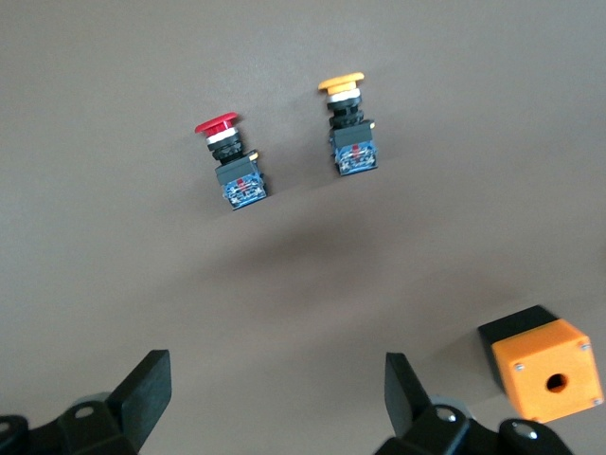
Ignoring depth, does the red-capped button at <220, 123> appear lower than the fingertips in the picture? no
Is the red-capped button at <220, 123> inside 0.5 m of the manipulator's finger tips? yes
